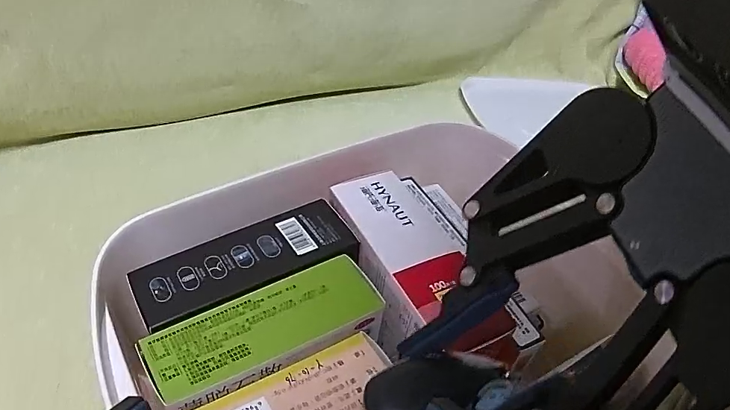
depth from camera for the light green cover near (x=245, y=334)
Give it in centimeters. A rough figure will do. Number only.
27

